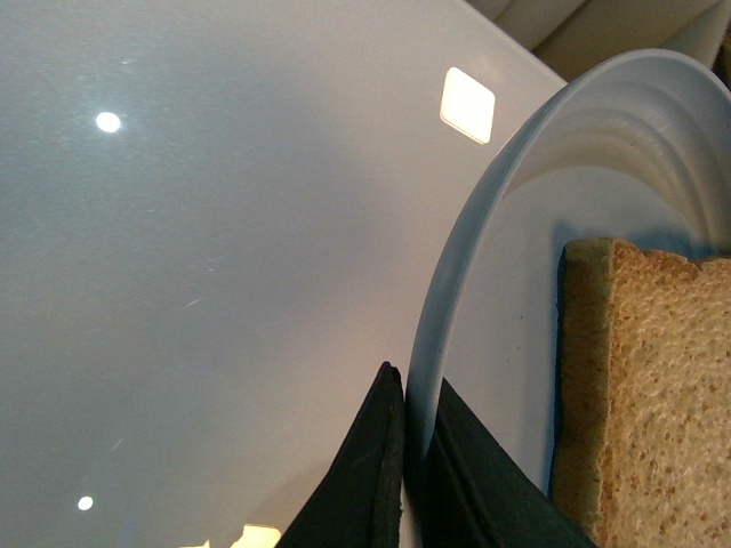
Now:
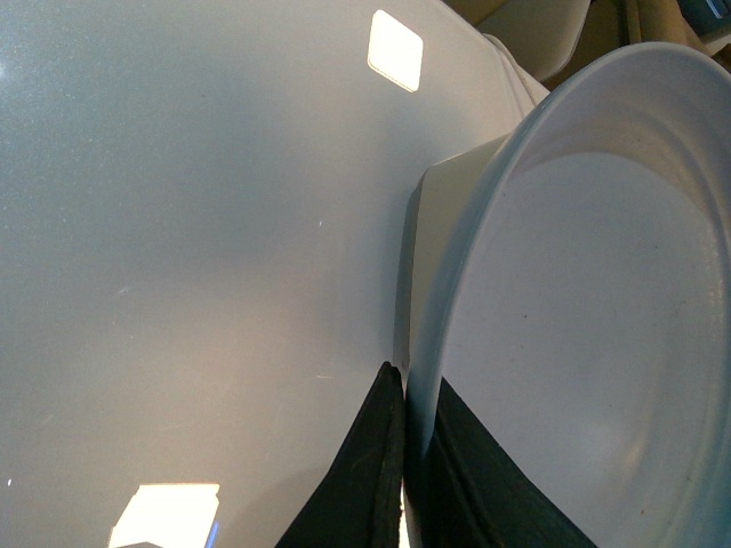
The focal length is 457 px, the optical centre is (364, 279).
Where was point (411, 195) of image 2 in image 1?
hidden
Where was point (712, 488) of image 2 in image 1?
out of view
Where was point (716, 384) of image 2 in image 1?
out of view
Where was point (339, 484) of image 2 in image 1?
on the gripper
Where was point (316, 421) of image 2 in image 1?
hidden
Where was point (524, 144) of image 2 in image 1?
moved
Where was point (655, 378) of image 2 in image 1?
out of view
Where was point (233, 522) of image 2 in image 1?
out of view
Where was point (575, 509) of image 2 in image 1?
out of view
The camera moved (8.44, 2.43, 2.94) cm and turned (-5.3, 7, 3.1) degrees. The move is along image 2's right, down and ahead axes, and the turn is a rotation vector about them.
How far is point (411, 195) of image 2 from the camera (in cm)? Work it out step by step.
Same point in image 1: hidden, so can't triangulate
Depth by eye ≈ 48.1 cm
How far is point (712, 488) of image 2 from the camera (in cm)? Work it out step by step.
Same point in image 1: out of view, so can't triangulate
Depth by eye ≈ 17.6 cm
